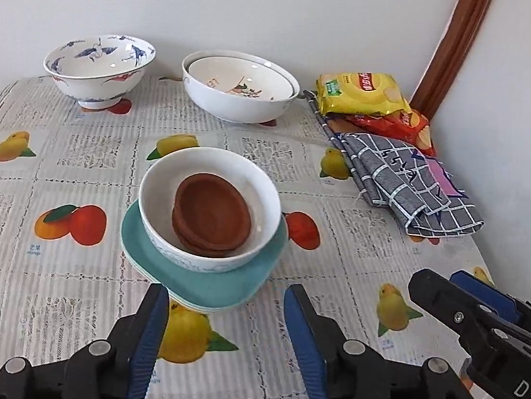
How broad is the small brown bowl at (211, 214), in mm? ~71mm.
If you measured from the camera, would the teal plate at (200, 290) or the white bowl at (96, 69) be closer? The teal plate.
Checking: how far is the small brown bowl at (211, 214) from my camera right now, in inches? ~10.0in.
